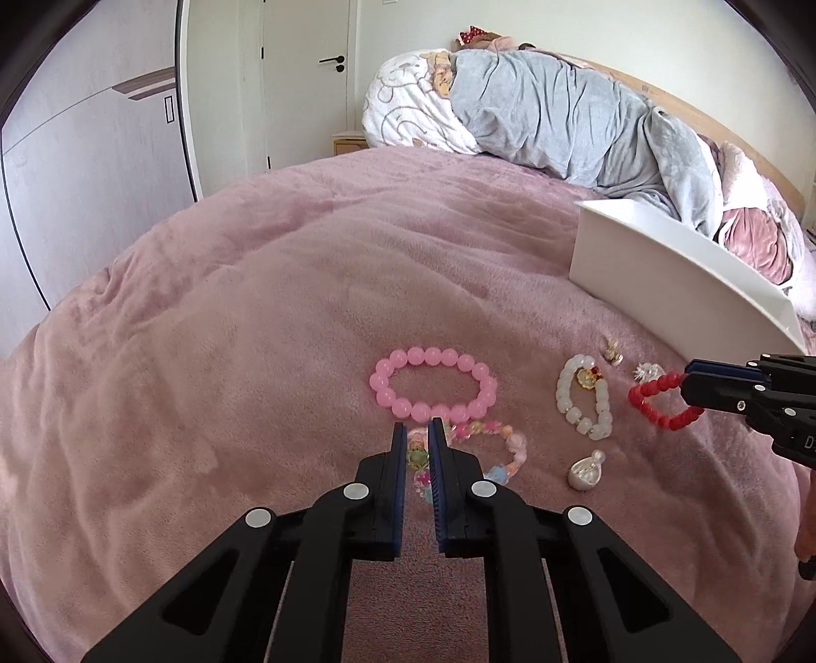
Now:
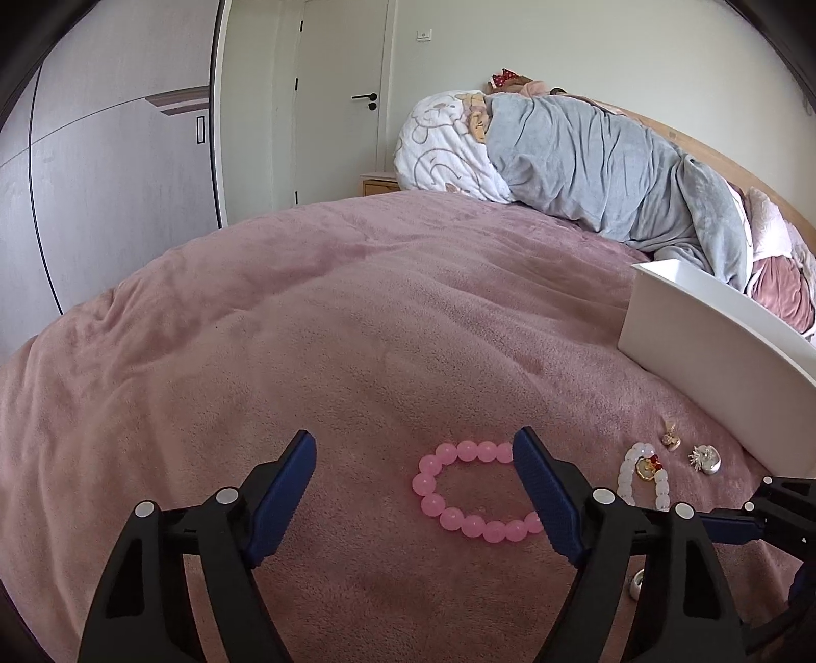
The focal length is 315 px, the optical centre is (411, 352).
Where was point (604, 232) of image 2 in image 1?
[571, 179]
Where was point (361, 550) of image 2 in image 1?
[329, 433]
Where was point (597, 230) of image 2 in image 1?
[564, 177]
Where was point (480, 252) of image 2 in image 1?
[440, 199]
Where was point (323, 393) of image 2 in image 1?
[297, 320]
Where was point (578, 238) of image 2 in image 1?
[543, 184]
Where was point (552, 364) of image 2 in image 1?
[498, 289]
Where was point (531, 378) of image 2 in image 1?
[477, 300]
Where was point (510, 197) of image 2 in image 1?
[477, 148]
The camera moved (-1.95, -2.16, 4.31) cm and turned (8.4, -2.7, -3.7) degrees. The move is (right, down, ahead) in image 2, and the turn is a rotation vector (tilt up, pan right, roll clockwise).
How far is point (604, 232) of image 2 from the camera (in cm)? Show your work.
Match in image 1: (571, 179)
Lens distortion: too large to triangulate
Depth: about 71.4 cm
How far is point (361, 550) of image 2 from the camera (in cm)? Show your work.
Match in image 1: (329, 433)
Lens distortion: too large to triangulate
Depth: about 11.9 cm
